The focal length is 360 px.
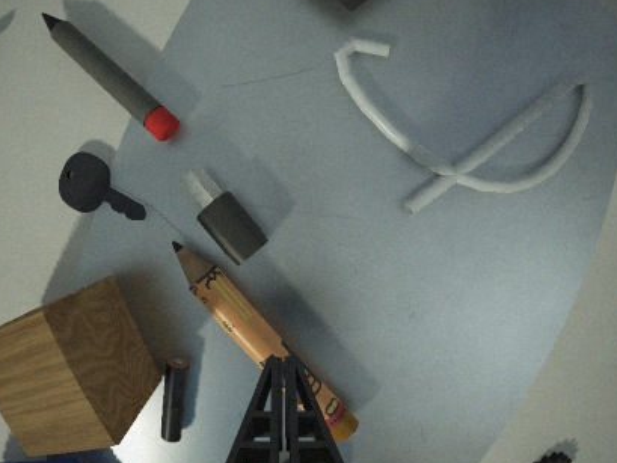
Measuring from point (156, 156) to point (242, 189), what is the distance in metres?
0.040

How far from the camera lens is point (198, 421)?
155 millimetres

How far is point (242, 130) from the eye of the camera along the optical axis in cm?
14.3

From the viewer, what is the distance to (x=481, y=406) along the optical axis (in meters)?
0.162

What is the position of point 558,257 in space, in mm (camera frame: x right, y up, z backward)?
(130, -12, -157)

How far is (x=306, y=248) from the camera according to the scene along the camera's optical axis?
149mm

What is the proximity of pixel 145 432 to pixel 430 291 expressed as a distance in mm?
158

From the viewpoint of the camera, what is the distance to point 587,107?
144mm

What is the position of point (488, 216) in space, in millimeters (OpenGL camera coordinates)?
(82, 7, -152)

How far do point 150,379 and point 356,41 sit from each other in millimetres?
169

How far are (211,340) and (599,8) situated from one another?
294 millimetres

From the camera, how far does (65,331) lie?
0.099 m

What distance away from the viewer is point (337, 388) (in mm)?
156

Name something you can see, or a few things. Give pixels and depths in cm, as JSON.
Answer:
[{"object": "block", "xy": [68, 371], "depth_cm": 9.4}, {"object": "plug", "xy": [222, 216], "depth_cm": 13.2}, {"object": "key", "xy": [94, 187], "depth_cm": 13.8}, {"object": "marker", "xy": [257, 334], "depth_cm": 13.7}, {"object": "battery", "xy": [174, 398], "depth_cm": 14.2}]

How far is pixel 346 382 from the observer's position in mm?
156
